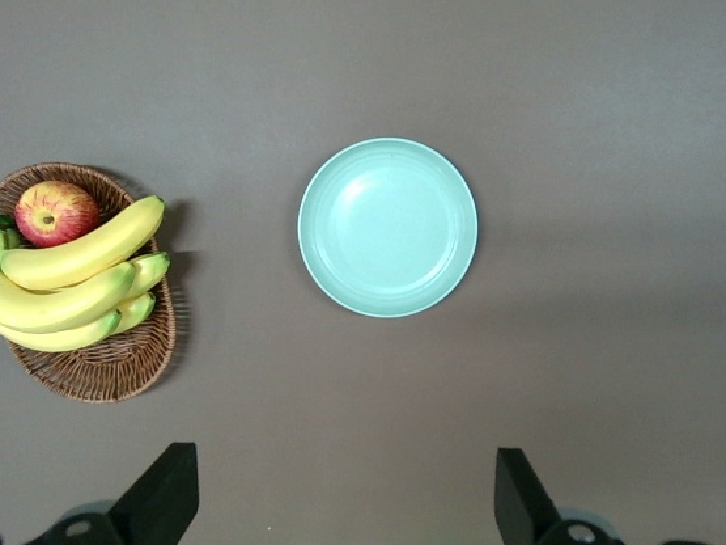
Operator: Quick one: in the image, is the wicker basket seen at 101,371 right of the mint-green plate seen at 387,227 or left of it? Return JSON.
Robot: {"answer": "left"}
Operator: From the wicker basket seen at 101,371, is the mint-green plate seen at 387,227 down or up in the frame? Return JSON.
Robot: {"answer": "up"}
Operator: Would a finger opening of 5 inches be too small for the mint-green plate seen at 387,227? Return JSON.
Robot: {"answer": true}
